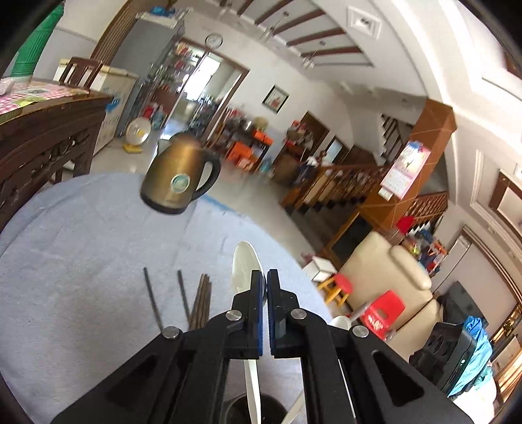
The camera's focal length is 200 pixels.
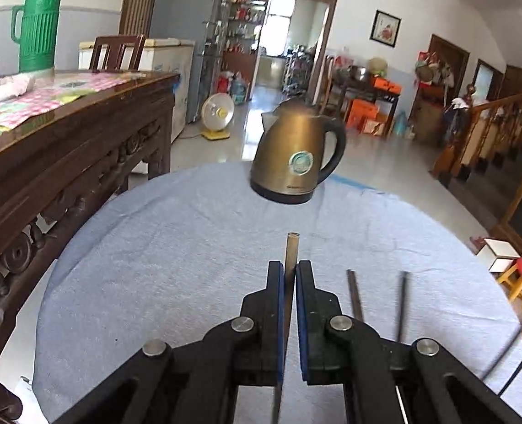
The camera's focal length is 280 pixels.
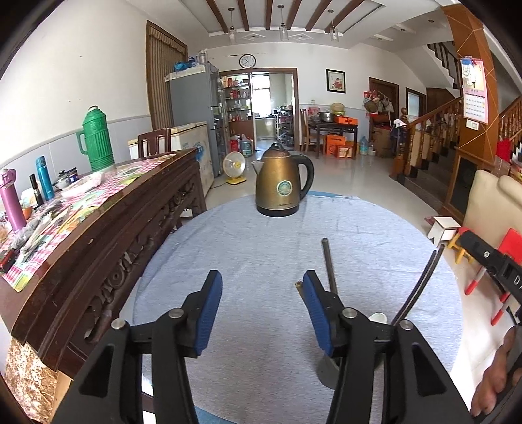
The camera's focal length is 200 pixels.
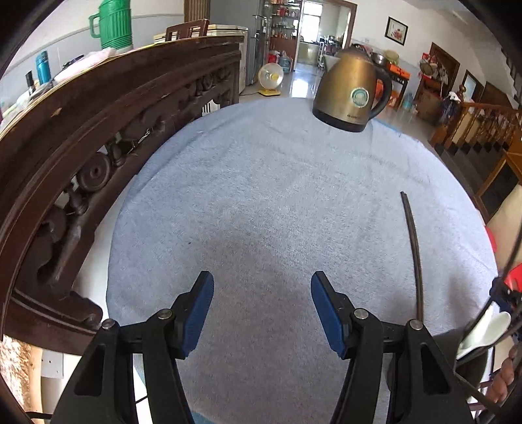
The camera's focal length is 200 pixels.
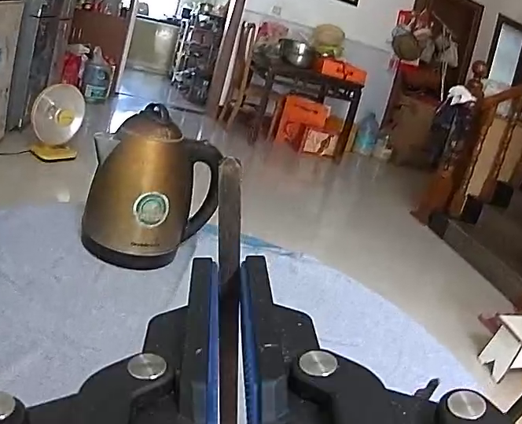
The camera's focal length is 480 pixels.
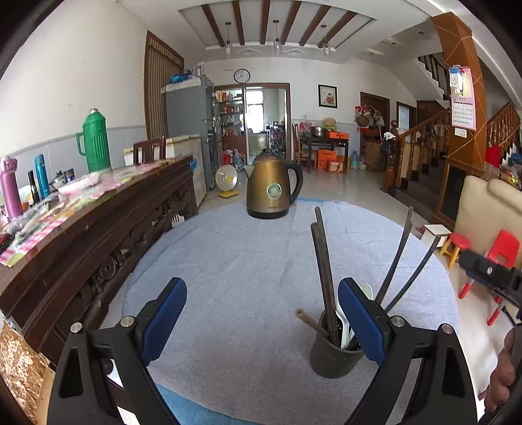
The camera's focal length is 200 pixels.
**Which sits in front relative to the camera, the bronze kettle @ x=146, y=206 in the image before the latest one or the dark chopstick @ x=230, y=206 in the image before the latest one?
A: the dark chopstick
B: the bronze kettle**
A

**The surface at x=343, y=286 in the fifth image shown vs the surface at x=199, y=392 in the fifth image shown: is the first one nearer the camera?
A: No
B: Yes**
A

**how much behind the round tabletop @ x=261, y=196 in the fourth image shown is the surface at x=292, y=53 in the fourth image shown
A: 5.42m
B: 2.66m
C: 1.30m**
B

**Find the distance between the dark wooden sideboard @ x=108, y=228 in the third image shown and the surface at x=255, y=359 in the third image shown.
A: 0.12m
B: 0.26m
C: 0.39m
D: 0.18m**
C

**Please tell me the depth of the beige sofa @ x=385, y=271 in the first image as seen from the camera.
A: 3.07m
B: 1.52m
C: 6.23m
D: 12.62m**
B

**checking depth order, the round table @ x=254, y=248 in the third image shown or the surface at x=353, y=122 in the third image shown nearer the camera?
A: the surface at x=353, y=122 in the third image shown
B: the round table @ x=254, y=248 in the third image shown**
B

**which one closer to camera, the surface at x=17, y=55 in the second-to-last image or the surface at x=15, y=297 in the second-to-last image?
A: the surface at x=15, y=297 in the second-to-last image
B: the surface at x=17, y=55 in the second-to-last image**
A

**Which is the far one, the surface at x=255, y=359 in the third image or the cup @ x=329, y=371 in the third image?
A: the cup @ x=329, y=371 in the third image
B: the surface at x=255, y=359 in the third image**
B

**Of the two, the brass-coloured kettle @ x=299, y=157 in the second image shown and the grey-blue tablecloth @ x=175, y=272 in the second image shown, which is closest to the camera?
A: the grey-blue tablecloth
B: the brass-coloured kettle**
A

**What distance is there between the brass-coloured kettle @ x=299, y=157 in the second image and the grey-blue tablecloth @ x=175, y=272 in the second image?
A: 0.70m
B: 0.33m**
B

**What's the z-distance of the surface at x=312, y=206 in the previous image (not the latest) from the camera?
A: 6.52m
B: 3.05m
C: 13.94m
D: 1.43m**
B

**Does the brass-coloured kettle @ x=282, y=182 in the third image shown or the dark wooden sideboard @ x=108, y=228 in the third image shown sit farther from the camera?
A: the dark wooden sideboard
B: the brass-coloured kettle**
B

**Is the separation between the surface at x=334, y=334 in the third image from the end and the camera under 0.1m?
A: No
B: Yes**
B

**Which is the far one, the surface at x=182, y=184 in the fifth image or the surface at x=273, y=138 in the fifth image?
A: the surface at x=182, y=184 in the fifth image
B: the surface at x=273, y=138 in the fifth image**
B

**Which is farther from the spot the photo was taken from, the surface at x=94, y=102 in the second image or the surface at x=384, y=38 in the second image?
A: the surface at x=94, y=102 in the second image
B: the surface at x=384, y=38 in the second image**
B

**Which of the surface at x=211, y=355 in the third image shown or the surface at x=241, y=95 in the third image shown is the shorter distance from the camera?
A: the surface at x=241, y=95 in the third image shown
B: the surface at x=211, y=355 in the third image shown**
B

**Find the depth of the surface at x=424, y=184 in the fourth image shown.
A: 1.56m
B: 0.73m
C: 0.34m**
C

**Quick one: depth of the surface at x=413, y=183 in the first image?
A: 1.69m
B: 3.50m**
A

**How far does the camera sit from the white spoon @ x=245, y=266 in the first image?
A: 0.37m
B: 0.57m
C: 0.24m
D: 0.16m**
D

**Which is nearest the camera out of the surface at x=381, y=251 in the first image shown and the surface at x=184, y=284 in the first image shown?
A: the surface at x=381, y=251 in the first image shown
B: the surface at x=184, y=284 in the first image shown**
B

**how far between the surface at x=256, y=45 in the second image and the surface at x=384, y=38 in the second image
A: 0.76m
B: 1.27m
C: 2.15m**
C

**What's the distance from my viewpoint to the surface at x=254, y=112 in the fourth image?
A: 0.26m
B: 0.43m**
B

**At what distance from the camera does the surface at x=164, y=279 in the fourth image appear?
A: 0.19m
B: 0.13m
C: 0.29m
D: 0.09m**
A

